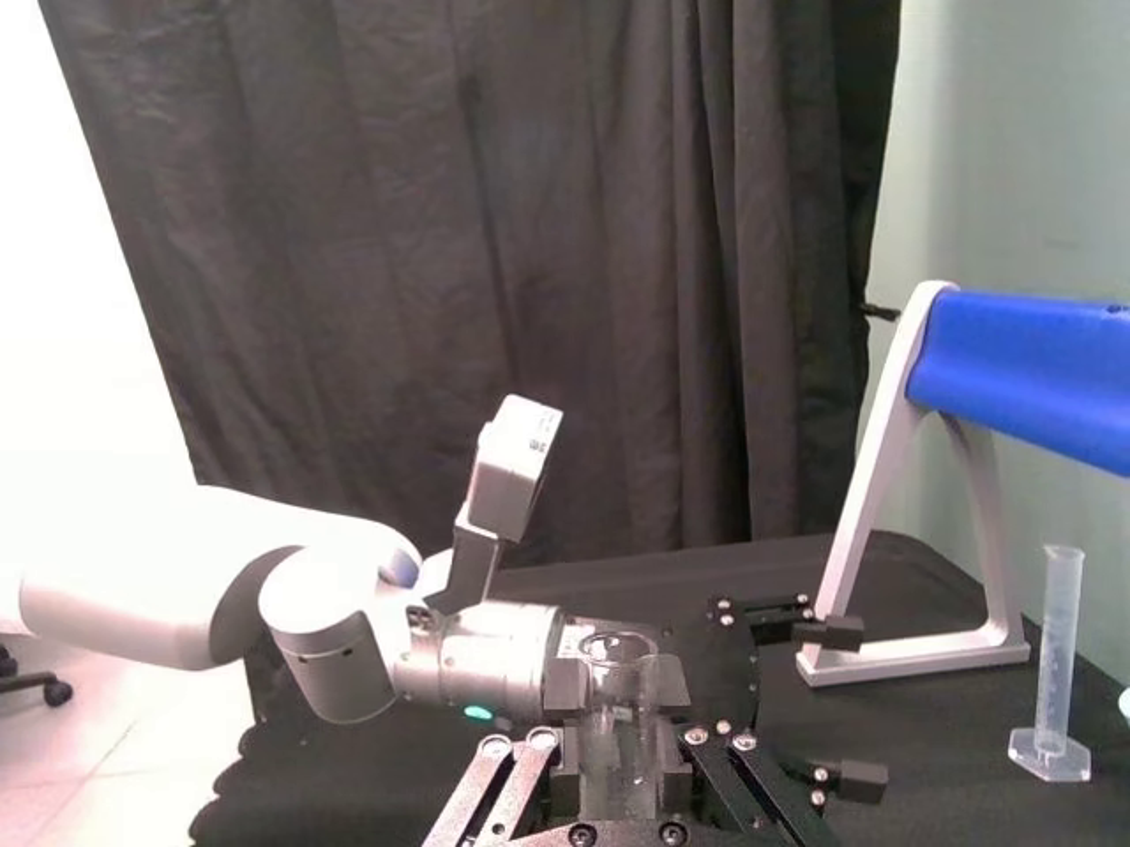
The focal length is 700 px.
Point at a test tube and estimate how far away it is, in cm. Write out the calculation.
Position in the image: (1042, 749)
Opposite edges: (1049, 546), (1049, 780)
Span in pixels = 780 − 546 = 234 px
Physical span ≈ 13.7 cm
Depth = focal length × physical span ÷ span in pixels = 700 × 13.7 ÷ 234 = 41.0 cm
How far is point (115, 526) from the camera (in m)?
0.38
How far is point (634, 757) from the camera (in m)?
0.15
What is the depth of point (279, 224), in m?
1.18
